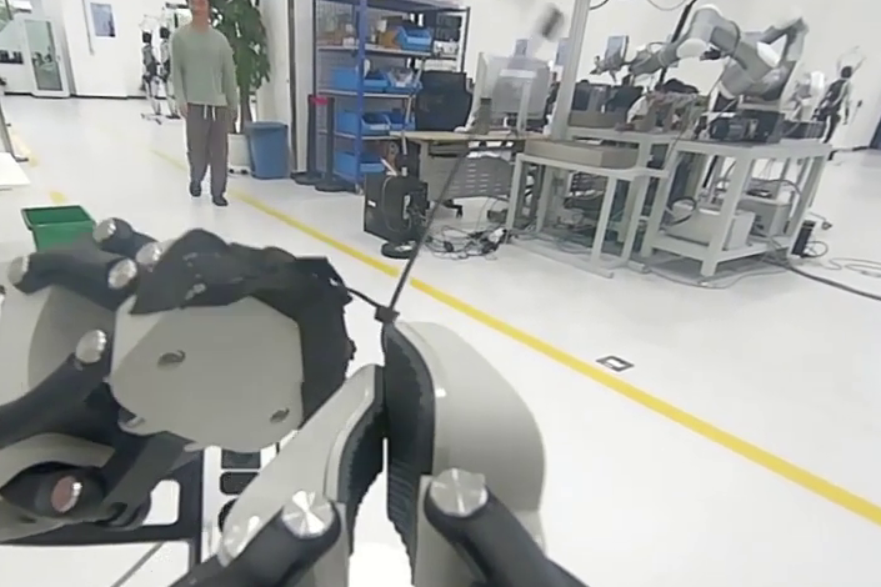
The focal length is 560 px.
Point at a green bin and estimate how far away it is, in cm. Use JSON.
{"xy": [58, 224], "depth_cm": 223.3}
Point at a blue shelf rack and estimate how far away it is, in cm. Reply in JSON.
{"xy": [383, 80], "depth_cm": 452.8}
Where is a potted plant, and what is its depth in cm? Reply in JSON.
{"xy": [239, 10], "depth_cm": 475.7}
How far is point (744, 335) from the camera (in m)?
2.831
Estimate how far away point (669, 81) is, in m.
3.590
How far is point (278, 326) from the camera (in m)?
0.127
